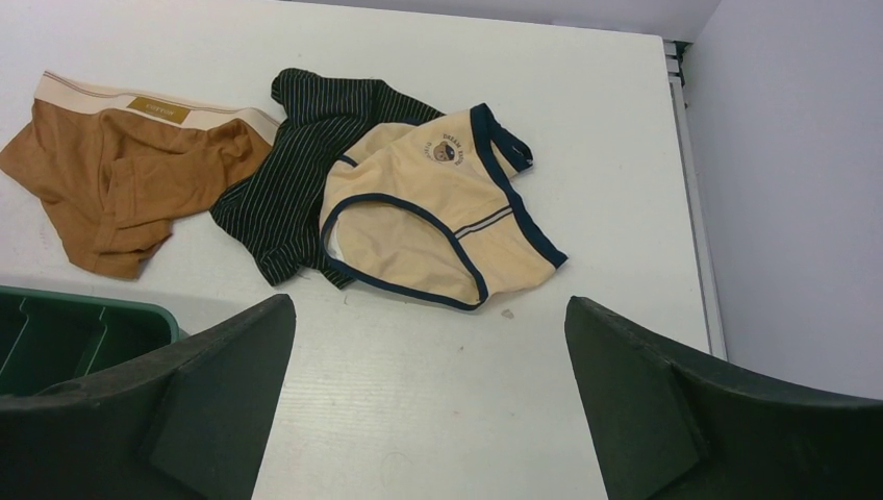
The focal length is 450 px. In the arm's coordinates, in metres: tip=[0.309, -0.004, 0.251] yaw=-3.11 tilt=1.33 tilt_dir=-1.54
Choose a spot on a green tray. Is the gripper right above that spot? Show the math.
Green tray: at (69, 333)
Spot straight below the gripper: (428, 403)
Offset right in the picture ≈ -0.296 m
Offset up in the picture ≈ 0.050 m
Picture right, in the arm's axes = (cos(yaw), sin(yaw)) = (cos(-3.11), sin(-3.11)) = (-1.000, -0.032)
Picture up, in the arm's axes = (-sin(yaw), cos(yaw)) = (0.032, -1.000)
Move = offset right · picture right + offset up · picture up = -0.296 · (-1.000, -0.032) + 0.050 · (0.032, -1.000) = (0.298, -0.041) m
New position = tip + move = (0.309, -0.004) + (0.298, -0.041) = (0.607, -0.045) m
Distance to move = √(0.298² + (-0.041)²) = 0.301 m
Lined up (within 0.02 m)? 0.301 ≥ 0.02, so no
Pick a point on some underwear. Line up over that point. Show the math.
Underwear: at (430, 233)
Spot straight below the gripper: (428, 403)
Offset right in the picture ≈ 0.001 m
Offset up in the picture ≈ 0.151 m
Picture right, in the arm's axes = (cos(yaw), sin(yaw)) = (cos(-3.11), sin(-3.11)) = (-1.000, -0.032)
Picture up, in the arm's axes = (-sin(yaw), cos(yaw)) = (0.032, -1.000)
Move = offset right · picture right + offset up · picture up = 0.001 · (-1.000, -0.032) + 0.151 · (0.032, -1.000) = (0.004, -0.151) m
New position = tip + move = (0.309, -0.004) + (0.004, -0.151) = (0.313, -0.155) m
Distance to move = √(0.004² + (-0.151)²) = 0.151 m
Lined up already (within 0.02 m)? 0.151 ≥ 0.02, so no
